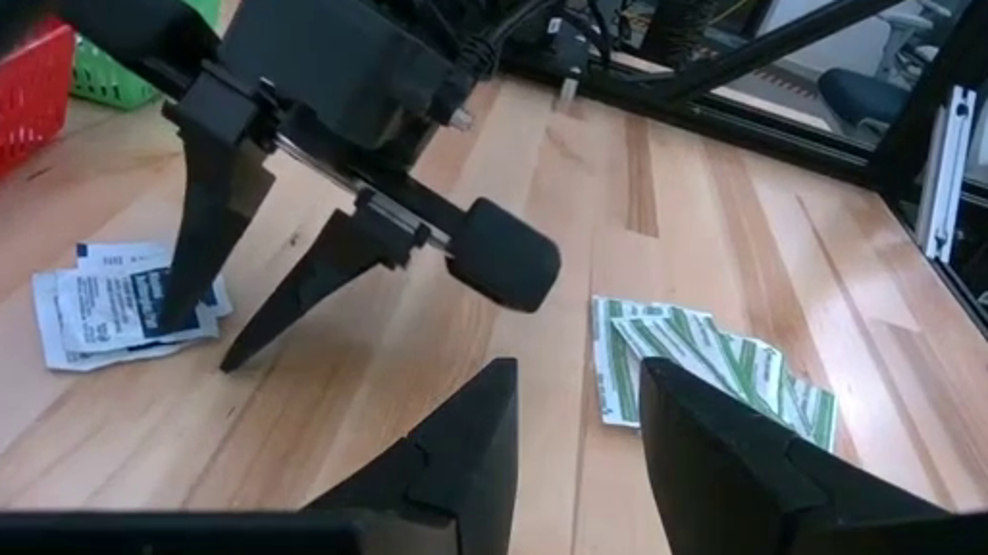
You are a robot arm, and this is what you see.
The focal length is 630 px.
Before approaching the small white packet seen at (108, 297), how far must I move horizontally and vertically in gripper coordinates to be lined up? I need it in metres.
Left: 0.169 metres, down: 0.030 metres

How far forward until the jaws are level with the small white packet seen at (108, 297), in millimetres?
121 millimetres

